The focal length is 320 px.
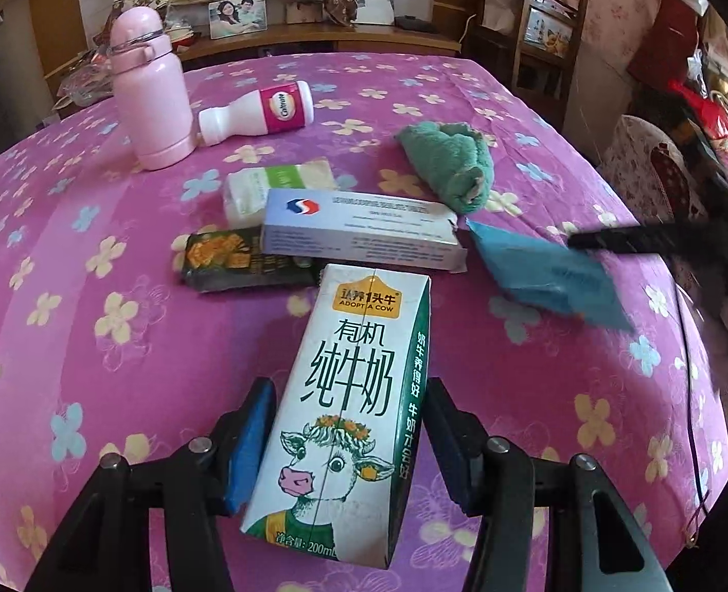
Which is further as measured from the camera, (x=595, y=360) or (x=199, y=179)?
(x=199, y=179)

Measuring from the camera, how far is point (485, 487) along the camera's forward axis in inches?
2.57

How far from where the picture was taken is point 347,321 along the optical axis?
11.3 cm

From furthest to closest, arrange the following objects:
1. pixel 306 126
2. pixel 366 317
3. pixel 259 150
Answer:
pixel 306 126
pixel 259 150
pixel 366 317

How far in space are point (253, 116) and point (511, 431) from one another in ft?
1.030

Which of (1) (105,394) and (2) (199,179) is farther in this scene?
(2) (199,179)

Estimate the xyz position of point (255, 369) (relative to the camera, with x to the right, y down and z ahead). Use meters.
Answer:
(-0.053, 0.037, 0.148)

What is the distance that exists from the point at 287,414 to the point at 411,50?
1457mm

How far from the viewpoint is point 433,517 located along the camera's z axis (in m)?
0.114

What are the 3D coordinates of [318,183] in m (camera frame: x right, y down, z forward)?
(-0.031, -0.078, 0.207)

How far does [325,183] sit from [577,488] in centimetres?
21.4

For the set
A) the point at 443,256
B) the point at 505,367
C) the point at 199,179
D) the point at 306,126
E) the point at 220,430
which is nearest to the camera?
the point at 220,430

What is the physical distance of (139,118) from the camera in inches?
7.61

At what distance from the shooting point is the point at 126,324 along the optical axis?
0.153 metres

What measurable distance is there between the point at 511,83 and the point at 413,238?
4.438 ft

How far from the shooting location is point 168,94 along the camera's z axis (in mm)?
196

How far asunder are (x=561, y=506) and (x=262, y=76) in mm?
583

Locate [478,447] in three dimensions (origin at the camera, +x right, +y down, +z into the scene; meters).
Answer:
(0.032, 0.041, 0.075)

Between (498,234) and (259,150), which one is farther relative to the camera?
(259,150)

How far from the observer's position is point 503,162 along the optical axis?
0.284 meters

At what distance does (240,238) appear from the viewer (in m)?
0.177

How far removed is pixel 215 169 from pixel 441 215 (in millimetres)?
196

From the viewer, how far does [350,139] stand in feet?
0.910
